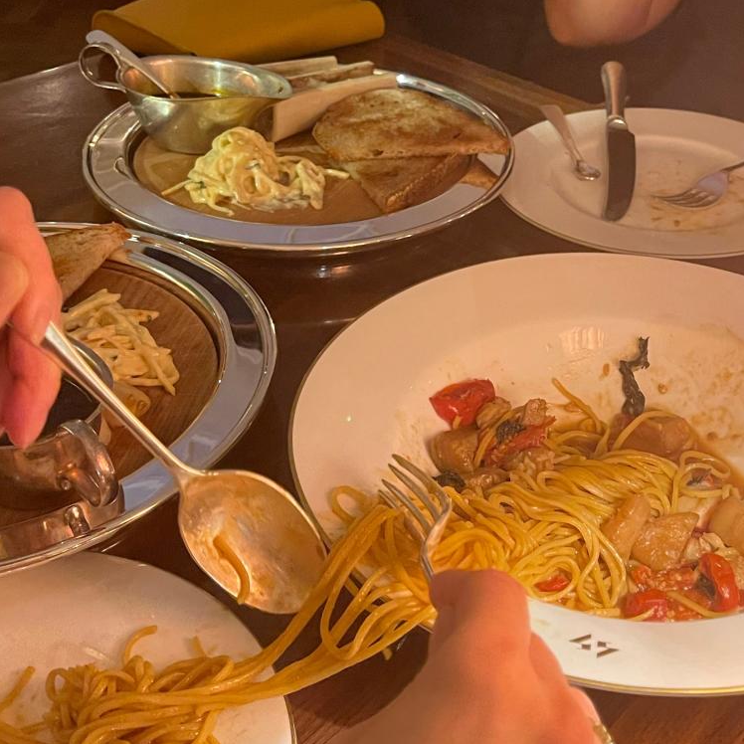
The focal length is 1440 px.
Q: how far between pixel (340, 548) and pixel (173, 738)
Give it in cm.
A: Around 10.2 centimeters, point to point.
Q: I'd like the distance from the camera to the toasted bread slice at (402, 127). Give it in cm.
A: Its depth is about 89.8 centimeters.
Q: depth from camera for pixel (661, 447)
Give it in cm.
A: Close to 72.2 centimeters.
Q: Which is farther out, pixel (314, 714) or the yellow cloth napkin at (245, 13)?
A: The yellow cloth napkin at (245, 13) is further away.
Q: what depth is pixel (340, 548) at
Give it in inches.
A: It's 23.5 inches away.
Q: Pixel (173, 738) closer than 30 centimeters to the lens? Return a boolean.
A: False
